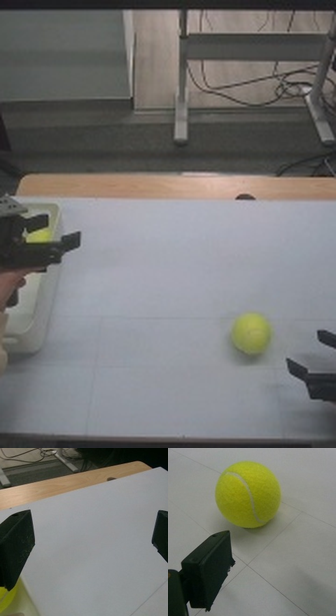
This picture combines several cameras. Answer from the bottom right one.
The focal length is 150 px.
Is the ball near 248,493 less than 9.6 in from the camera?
Yes

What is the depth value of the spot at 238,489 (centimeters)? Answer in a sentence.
Along the camera's viewing axis, the spot at 238,489 is 13.4 cm out.

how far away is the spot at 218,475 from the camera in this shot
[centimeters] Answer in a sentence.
The camera is separated from the spot at 218,475 by 27.1 cm.

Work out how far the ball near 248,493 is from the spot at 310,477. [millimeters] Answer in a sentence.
The segment joining the ball near 248,493 and the spot at 310,477 has a length of 141 mm.

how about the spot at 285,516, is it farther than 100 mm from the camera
Yes

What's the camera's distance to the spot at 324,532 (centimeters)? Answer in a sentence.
From the viewpoint of this photo, the spot at 324,532 is 15.4 cm away.

